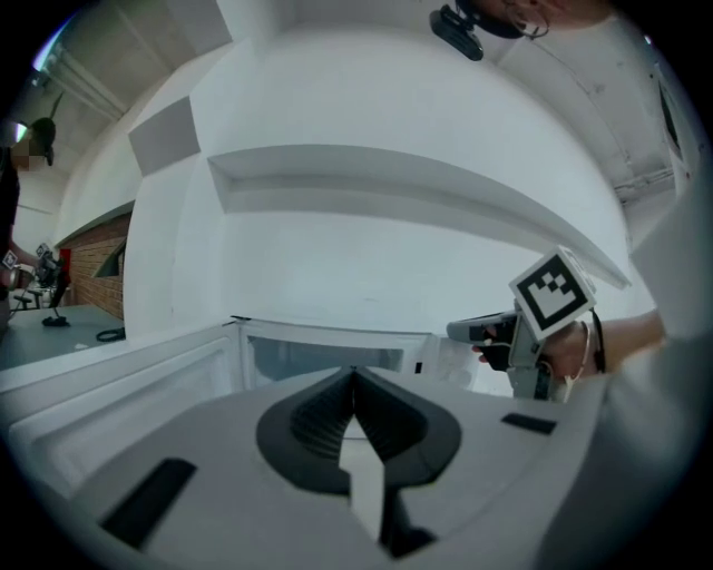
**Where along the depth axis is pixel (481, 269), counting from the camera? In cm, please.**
Its depth is about 59 cm.

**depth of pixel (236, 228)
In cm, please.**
I'd estimate 53 cm.

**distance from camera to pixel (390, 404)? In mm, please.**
I'd estimate 71 mm.

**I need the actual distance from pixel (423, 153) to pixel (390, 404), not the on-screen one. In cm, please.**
Best guess: 58 cm.

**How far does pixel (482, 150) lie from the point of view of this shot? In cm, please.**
I'd estimate 40 cm.

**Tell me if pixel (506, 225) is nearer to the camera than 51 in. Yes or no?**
Yes.

